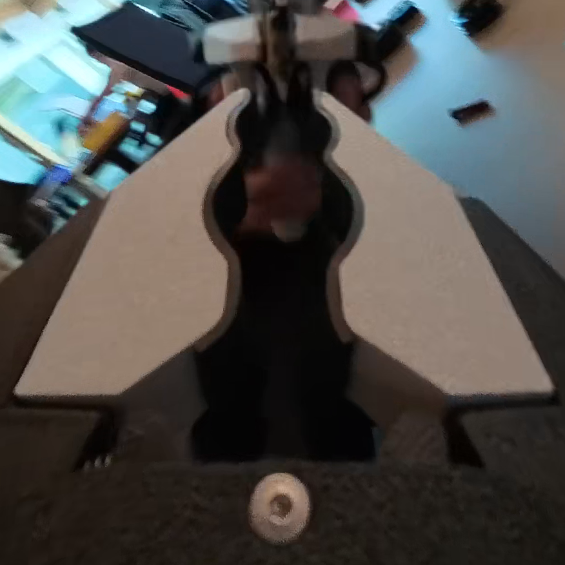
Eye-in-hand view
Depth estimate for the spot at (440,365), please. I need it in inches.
The spot at (440,365) lies at roughly 2.8 inches from the camera.
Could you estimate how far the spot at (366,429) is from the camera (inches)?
The depth of the spot at (366,429) is 8.7 inches.
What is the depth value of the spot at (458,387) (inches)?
The depth of the spot at (458,387) is 2.7 inches.
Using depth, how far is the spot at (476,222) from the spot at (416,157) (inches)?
distance from the spot at (476,222) to the spot at (416,157) is roughly 9.0 inches
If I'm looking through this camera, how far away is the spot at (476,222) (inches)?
The camera depth at the spot at (476,222) is 3.5 inches.
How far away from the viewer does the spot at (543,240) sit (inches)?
In camera coordinates, the spot at (543,240) has a depth of 8.0 inches.
